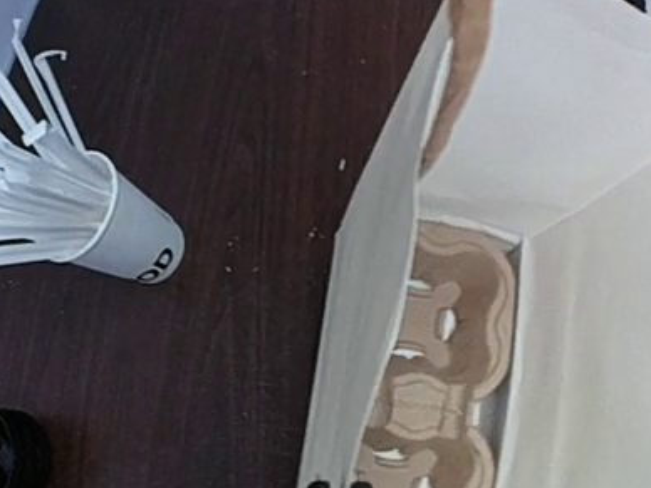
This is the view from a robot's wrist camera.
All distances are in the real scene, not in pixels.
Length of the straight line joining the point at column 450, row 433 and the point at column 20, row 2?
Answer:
They're about 33.5 in apart.
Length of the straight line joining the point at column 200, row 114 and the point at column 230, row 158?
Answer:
They're about 2.6 in apart.
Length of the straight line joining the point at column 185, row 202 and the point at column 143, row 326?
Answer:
They're about 4.6 in apart.
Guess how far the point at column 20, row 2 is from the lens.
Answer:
It's roughly 29.2 in from the lens.
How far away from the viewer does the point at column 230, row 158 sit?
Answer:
19.4 in, roughly.
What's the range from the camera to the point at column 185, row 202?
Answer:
It's about 19.5 in away.
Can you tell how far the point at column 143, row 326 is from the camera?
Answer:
It's 18.5 in away.
